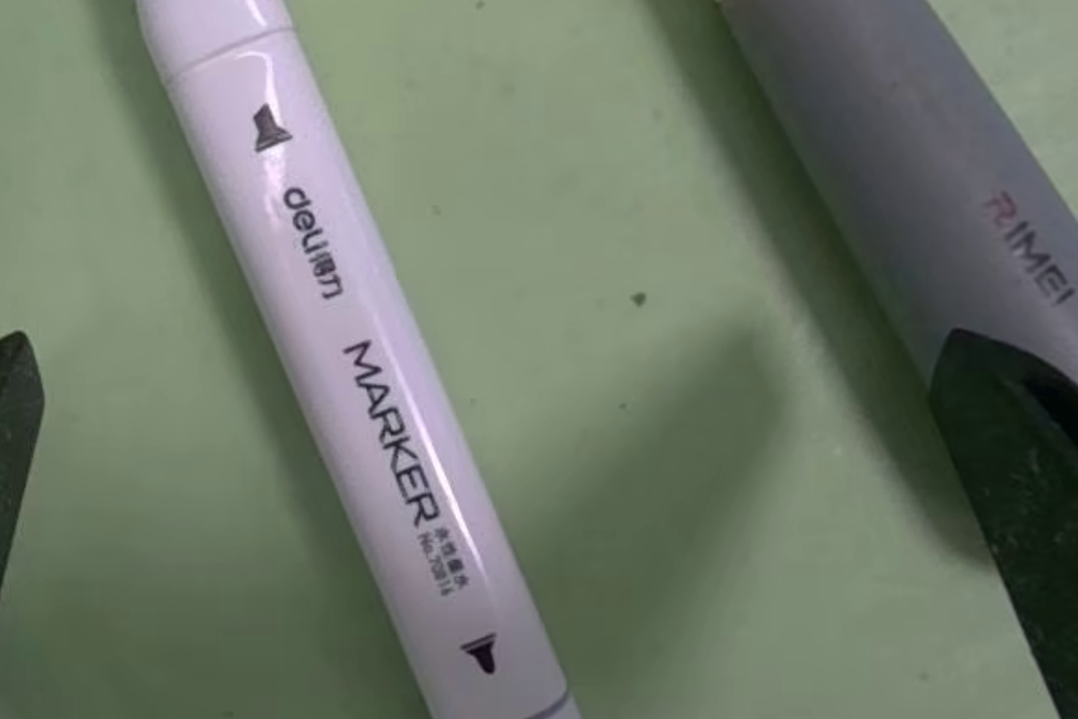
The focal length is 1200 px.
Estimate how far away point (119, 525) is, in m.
0.15
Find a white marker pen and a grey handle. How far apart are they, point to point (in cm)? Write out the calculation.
White marker pen: pixel (219, 36), depth ≈ 12.9 cm
Grey handle: pixel (967, 239), depth ≈ 13.0 cm
Offset across the image ≈ 8.5 cm
Depth offset = 13.0 - 12.9 = 0.1 cm
Total distance = √(offset across the image² + depth offset²) = √(8.5² + 0.1²) = 8.5 cm
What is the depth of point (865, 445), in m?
0.15
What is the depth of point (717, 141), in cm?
14.6
